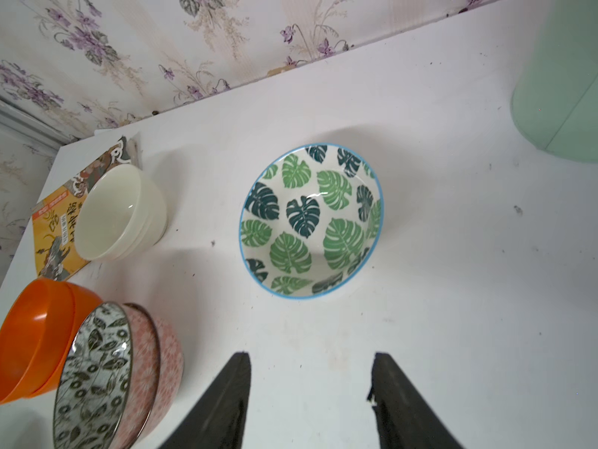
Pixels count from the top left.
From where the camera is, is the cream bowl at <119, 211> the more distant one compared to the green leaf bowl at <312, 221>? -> yes
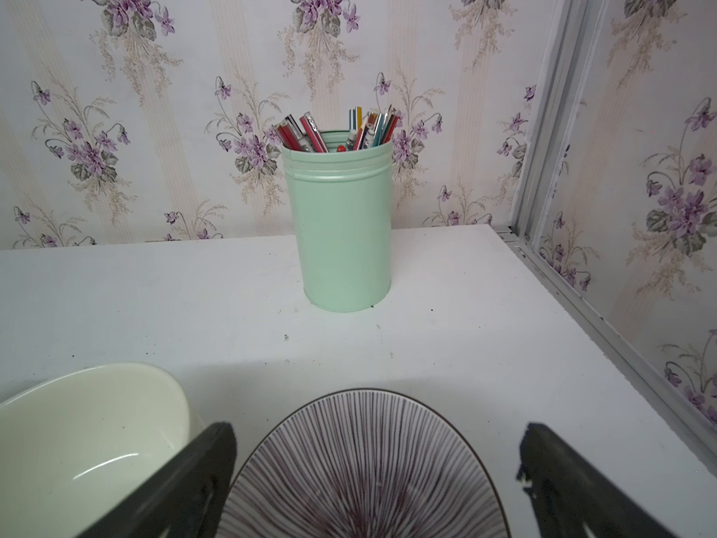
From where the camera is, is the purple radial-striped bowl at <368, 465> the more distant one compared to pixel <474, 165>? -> no
